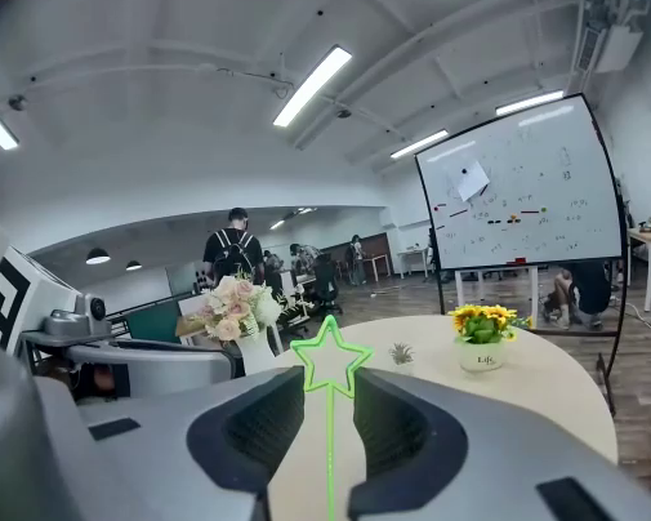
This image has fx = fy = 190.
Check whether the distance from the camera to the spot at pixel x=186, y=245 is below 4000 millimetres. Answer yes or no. No
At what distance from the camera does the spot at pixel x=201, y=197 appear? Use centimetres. That's 244.3 centimetres.
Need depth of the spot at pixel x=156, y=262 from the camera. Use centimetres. 488.1 centimetres, roughly.
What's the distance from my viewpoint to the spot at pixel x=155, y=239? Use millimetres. 4858 millimetres.
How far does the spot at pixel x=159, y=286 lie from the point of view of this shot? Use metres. It's about 5.283 metres away.
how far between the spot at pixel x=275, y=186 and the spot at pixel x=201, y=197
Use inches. Roughly 47.0 inches in a straight line.
